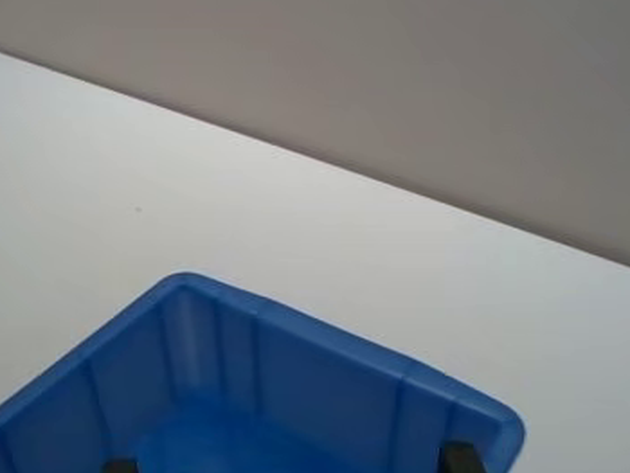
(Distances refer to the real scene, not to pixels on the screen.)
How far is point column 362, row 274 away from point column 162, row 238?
5.6 inches.
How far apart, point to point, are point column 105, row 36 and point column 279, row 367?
18.4 inches.
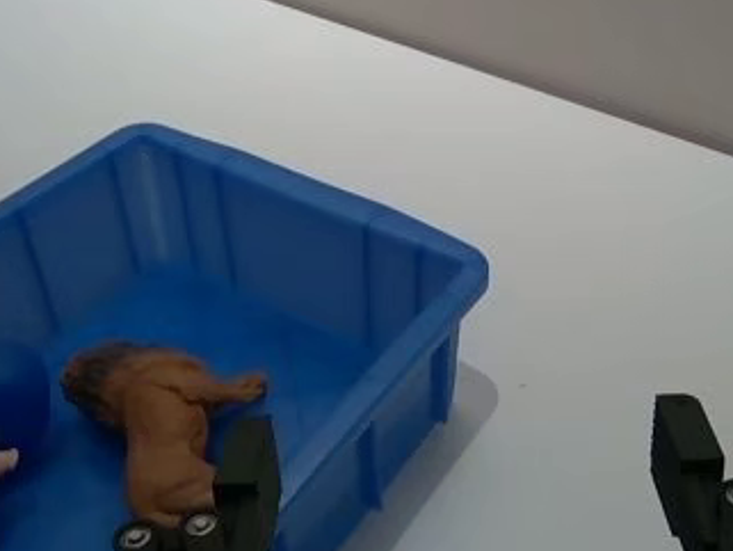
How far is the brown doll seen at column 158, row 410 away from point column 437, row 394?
4.0 inches.
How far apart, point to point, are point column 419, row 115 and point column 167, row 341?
8.6 inches.
